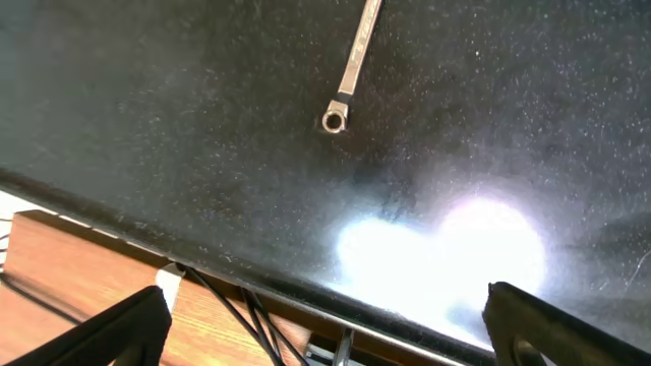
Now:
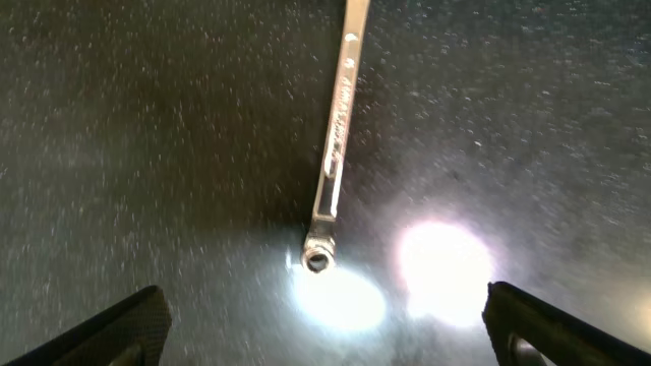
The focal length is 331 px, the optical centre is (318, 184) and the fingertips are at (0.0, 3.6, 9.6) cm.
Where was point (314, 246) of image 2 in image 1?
[333, 109]
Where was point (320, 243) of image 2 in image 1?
[338, 108]
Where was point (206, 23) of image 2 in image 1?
out of view
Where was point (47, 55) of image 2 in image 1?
out of view
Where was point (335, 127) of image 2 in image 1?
[363, 24]
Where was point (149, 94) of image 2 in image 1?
out of view
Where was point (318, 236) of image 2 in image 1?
[338, 103]
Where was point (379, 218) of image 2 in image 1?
[388, 102]
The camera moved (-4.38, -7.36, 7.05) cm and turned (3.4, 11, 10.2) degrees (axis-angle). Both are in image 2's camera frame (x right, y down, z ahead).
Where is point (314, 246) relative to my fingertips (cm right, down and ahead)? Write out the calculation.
In image 1: (333, 109)
Lens distortion: small
Without the rotation = (333, 109) rotated by (-3.4, -11, -10.2) degrees = (258, 133)
Disparity in y = 133 - 246 = -113 px
Pixels from centre = 133 - 184 = -51 px
Depth = (focal length * move down - pixels from centre * move ahead) / disparity = (331 * (-7.36) - (-51) * 7.05) / (-113) = (-2436.16 - (-359.55)) / (-113) = -2076.61 / (-113) = 18.4 cm
Right of the camera = (x - centre x) * depth / focal length = (314 - 318) * 18.4 / 331 = -0.2 cm
Down from the camera = (y - centre y) * depth / focal length = (246 - 184) * 18.4 / 331 = 3.4 cm
Offset = (right, down, depth) - fingertips = (-0.2, 3.4, 18.4) - (0.0, 3.6, 9.6) = (-0.2, -0.2, 8.8) cm
Would closing now pinch that exact spot? no
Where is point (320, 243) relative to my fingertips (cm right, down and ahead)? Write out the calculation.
In image 1: (338, 108)
Lens distortion: small
Without the rotation = (338, 108) rotated by (-3.4, -11, -10.2) degrees = (263, 131)
Disparity in y = 131 - 243 = -112 px
Pixels from centre = 131 - 184 = -53 px
Depth = (focal length * move down - pixels from centre * move ahead) / disparity = (331 * (-7.36) - (-53) * 7.05) / (-112) = (-2436.16 - (-373.65)) / (-112) = -2062.51 / (-112) = 18.4 cm
Right of the camera = (x - centre x) * depth / focal length = (320 - 318) * 18.4 / 331 = 0.1 cm
Down from the camera = (y - centre y) * depth / focal length = (243 - 184) * 18.4 / 331 = 3.3 cm
Offset = (right, down, depth) - fingertips = (0.1, 3.3, 18.4) - (0.0, 3.6, 9.6) = (0.1, -0.3, 8.8) cm
Would closing now pinch that exact spot? no
